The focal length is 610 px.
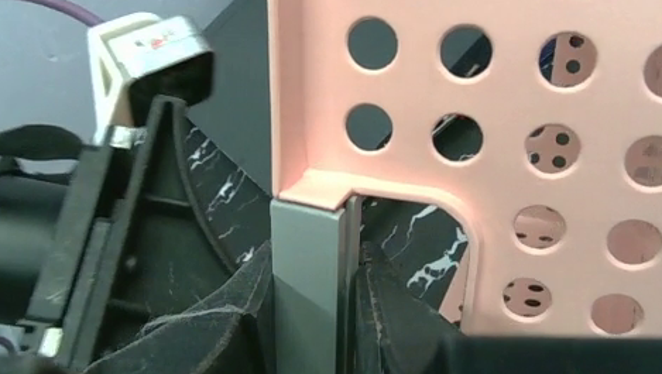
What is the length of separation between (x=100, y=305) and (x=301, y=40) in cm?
11.2

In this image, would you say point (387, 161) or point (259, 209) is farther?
point (259, 209)

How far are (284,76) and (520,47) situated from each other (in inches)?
1.76

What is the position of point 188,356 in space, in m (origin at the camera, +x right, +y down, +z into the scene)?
(-0.018, 0.022, 0.079)

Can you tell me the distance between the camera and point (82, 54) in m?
0.620

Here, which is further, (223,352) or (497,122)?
(497,122)

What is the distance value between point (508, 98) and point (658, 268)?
45mm

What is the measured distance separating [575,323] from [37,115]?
2.015 feet

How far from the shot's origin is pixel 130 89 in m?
0.245

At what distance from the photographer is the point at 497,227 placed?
12.3 centimetres

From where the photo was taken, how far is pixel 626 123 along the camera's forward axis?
0.357 ft

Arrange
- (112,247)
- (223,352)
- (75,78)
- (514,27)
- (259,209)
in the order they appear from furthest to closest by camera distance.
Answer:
(75,78), (259,209), (112,247), (514,27), (223,352)

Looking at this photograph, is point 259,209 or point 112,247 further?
point 259,209

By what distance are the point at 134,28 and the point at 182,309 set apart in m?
0.127

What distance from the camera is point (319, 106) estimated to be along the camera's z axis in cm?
12.5

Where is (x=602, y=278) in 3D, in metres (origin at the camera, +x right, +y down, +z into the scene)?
(0.054, 0.018, 0.121)

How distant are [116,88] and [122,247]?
0.256 ft

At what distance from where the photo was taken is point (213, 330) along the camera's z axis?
0.089 meters

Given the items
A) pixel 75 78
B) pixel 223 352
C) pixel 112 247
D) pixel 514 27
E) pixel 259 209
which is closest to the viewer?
pixel 223 352

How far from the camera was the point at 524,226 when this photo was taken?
125mm

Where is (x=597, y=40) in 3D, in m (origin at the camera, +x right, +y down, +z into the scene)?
(0.047, -0.026, 0.105)

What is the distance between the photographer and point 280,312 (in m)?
0.130

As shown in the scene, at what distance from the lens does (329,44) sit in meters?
0.120
